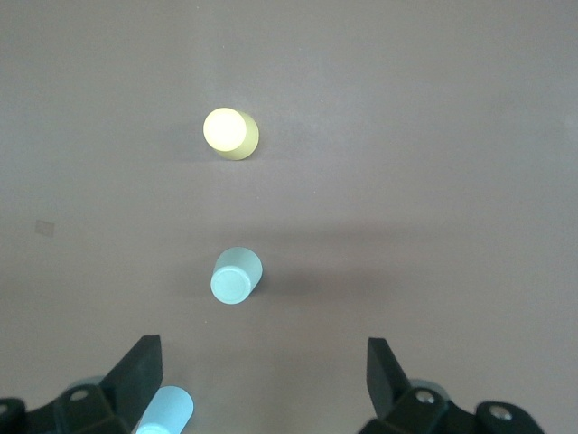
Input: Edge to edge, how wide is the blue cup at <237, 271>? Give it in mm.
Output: 67
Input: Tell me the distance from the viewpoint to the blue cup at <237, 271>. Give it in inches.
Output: 19.0
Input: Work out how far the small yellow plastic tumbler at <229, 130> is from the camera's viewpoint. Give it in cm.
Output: 45.8
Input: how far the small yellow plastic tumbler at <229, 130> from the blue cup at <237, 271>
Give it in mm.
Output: 190
